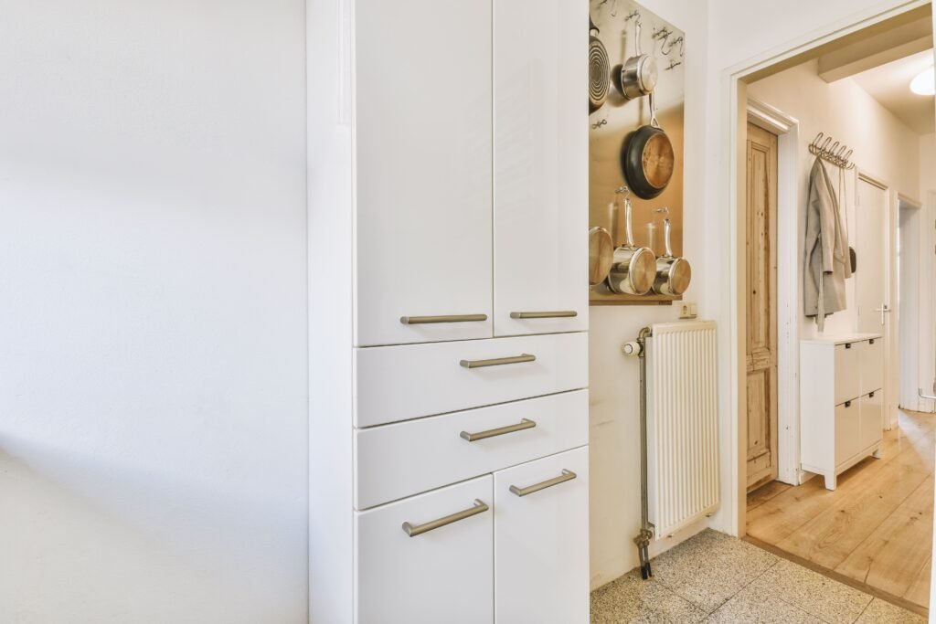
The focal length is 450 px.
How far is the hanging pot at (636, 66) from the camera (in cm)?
185.5
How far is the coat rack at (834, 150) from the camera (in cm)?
329.3
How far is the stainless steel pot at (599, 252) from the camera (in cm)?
172.2
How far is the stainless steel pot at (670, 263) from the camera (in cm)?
197.8
